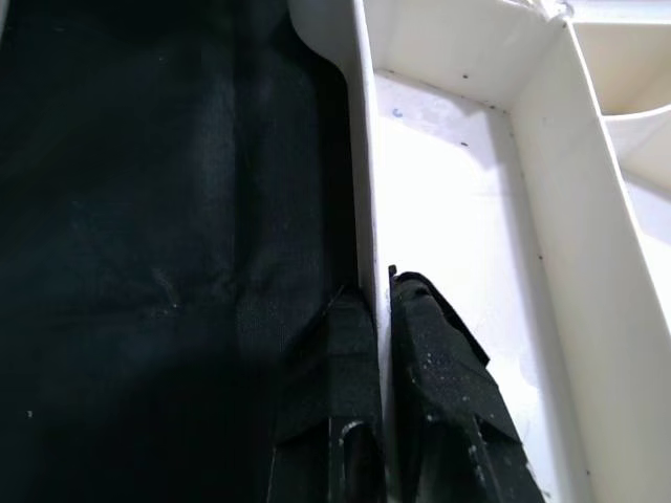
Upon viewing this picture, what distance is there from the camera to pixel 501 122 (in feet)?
0.665

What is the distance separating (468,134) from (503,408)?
6.24 inches

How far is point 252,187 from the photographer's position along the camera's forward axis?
158 millimetres

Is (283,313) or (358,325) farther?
(283,313)

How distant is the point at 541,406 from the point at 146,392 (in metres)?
0.128

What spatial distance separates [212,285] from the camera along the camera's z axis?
0.453 ft

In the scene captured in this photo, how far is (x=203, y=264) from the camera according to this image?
0.143m

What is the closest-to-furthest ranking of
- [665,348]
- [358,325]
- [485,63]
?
[358,325]
[665,348]
[485,63]

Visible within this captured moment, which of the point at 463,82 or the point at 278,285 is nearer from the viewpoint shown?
the point at 278,285

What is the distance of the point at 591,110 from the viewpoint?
0.156 m

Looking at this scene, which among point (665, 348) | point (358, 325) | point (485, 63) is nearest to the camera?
point (358, 325)

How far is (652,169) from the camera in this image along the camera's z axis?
0.203m

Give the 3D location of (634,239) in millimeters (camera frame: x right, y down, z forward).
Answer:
(94, -3, 132)

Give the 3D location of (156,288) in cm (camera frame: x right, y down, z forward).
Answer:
(-5.6, 1.3, 13.5)

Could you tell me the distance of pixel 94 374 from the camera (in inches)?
4.82

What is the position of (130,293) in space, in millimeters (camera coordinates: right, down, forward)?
(-64, 15, 135)

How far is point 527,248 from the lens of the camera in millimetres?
173

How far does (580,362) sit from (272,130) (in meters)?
0.143

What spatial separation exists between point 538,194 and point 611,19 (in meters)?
0.081

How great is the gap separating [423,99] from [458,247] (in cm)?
7.9

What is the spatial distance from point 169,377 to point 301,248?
0.189 ft

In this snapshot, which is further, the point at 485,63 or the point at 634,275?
the point at 485,63

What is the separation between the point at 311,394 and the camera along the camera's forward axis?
63mm
